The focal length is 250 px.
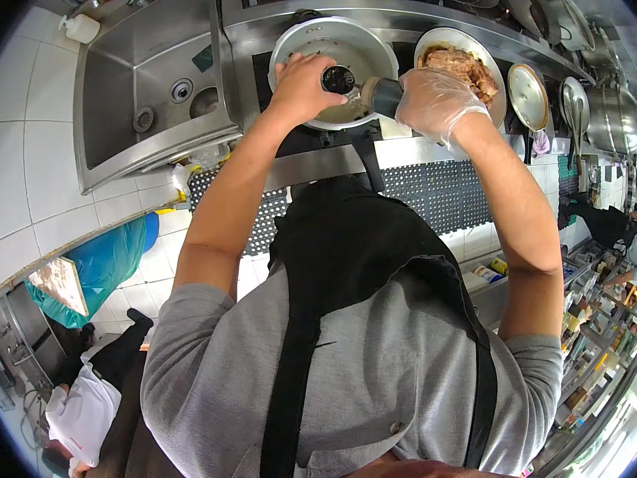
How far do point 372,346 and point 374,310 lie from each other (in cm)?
4.6

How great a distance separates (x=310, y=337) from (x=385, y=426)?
0.328 ft

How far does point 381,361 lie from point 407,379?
2.8 centimetres

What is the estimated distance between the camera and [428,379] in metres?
0.173

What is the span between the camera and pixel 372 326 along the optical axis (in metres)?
0.223

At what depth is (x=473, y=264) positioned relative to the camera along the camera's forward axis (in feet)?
5.182

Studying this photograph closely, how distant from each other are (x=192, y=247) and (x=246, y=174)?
5.15 inches

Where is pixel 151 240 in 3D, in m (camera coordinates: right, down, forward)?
(-1.082, 0.014, 1.311)

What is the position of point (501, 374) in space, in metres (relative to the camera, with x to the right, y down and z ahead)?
(0.186, 0.142, 0.170)

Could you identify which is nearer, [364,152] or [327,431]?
[327,431]

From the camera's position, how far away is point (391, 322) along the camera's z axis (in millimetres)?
221

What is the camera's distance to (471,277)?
4.810ft

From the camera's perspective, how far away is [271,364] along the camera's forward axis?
0.591 feet

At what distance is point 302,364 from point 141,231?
4.510 ft

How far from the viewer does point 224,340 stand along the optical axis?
0.198 metres

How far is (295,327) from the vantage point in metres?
0.207

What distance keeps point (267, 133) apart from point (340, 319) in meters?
0.269

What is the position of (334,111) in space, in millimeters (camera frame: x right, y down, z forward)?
(35, -297, 515)

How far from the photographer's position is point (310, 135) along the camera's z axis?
582 millimetres
